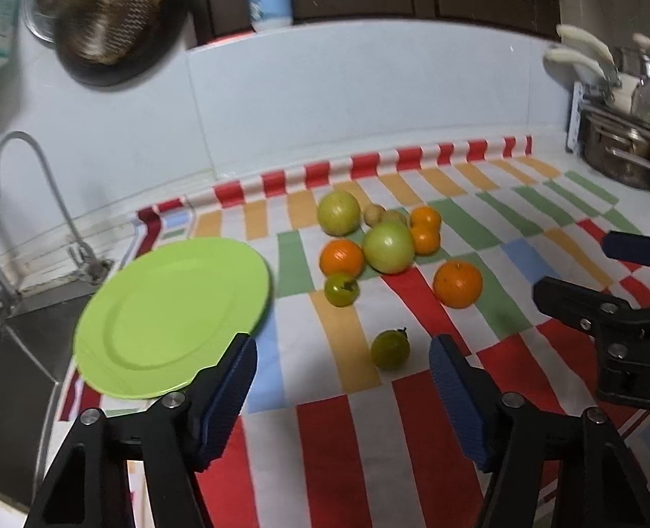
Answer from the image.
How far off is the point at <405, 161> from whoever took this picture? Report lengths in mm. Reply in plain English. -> Measured from the camera, the point at <405, 161> is 466 mm away.
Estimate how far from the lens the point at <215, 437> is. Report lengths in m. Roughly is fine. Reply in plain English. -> The camera sees the point at <215, 437> at a depth of 0.07 m.
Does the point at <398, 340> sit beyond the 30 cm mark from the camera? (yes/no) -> No.
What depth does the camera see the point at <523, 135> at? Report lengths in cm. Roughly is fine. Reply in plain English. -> In camera coordinates, the point at <523, 135> has a depth of 47 cm.
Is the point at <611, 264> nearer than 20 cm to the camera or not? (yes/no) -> No.
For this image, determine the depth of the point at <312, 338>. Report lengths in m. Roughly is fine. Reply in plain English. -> Seen from the camera, the point at <312, 338> lies at a depth of 0.24 m.
